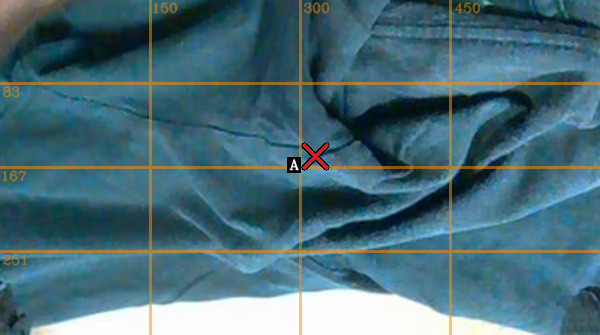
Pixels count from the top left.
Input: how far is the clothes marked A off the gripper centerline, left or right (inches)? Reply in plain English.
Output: 0.3 in right, more or less.
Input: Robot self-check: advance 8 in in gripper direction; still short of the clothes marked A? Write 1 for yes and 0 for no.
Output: 0
